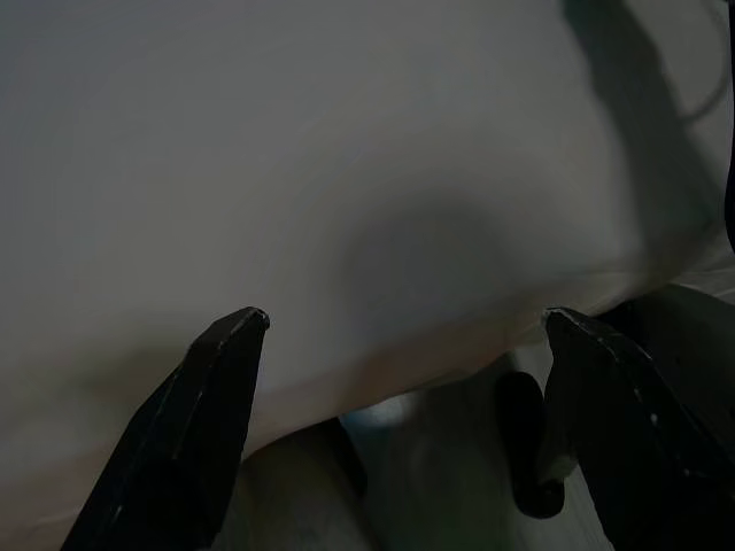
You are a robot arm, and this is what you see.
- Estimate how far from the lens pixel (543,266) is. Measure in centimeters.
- It's roughly 23.9 cm from the lens.
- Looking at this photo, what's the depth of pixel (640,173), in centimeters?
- About 25.2 cm from the camera.
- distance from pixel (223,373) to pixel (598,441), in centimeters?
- They're about 6.7 cm apart.
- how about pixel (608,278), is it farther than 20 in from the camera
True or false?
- False
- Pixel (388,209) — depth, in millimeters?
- It's 229 mm away.
